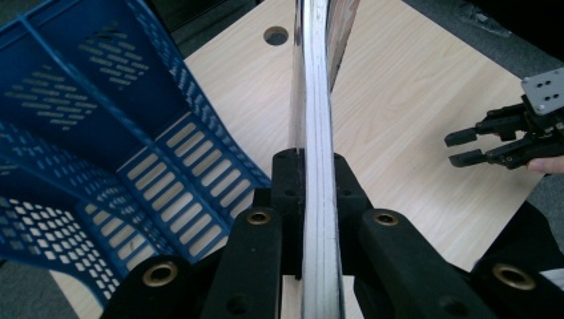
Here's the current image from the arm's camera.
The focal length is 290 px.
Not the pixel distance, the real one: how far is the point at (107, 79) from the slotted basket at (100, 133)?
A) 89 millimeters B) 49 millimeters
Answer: A
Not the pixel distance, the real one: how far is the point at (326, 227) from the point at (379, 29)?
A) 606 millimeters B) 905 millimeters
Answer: A
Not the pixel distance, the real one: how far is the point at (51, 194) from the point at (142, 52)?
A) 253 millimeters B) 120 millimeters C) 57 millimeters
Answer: A
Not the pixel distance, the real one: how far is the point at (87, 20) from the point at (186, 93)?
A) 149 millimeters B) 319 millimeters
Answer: A
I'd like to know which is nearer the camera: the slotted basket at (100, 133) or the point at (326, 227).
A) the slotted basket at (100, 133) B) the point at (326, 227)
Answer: B
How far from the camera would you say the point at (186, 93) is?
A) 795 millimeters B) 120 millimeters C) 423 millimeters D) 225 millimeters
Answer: C
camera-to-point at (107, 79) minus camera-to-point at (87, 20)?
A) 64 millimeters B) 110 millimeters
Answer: A
